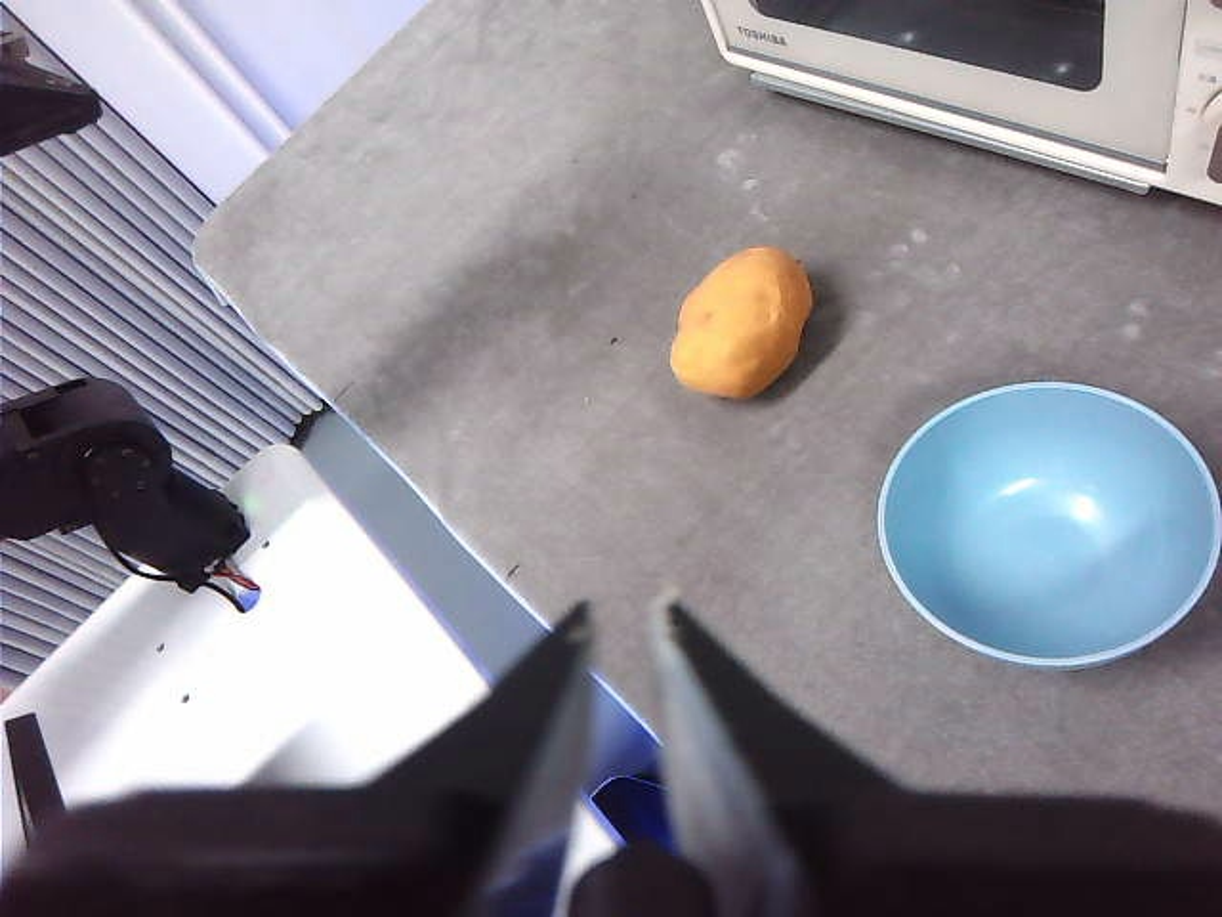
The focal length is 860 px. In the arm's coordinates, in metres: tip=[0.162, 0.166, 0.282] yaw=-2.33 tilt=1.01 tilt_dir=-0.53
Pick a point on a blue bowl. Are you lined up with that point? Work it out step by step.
Blue bowl: at (1051, 520)
Spot straight below the gripper: (847, 883)
Offset right in the image ~ 0.111 m
Offset up in the image ~ 0.140 m
Image right, in the arm's axes = (cos(yaw), sin(yaw)) = (cos(-2.33), sin(-2.33)) = (-0.688, -0.725)
Image up, in the arm's axes = (-sin(yaw), cos(yaw)) = (0.725, -0.688)
Move = offset right * image right + offset up * image up = 0.111 * (-0.688, -0.725) + 0.140 * (0.725, -0.688) = (0.025, -0.177) m
Goal = tip + move = (0.162, 0.166) + (0.025, -0.177) = (0.187, -0.011) m
Length of the move = sqrt(0.025**2 + (-0.177)**2) = 0.179 m
Lined up (within 0.02 m)? 0.179 >= 0.02, so no
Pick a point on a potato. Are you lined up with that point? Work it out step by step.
Potato: at (745, 314)
Spot straight below the gripper: (847, 883)
Offset right in the image ~ -0.008 m
Offset up in the image ~ 0.257 m
Image right, in the arm's axes = (cos(yaw), sin(yaw)) = (cos(-2.33), sin(-2.33)) = (-0.688, -0.725)
Image up, in the arm's axes = (-sin(yaw), cos(yaw)) = (0.725, -0.688)
Move = offset right * image right + offset up * image up = -0.008 * (-0.688, -0.725) + 0.257 * (0.725, -0.688) = (0.192, -0.171) m
Goal = tip + move = (0.162, 0.166) + (0.192, -0.171) = (0.354, -0.005) m
Length of the move = sqrt(0.192**2 + (-0.171)**2) = 0.257 m
Lined up (within 0.02 m)? 0.257 >= 0.02, so no
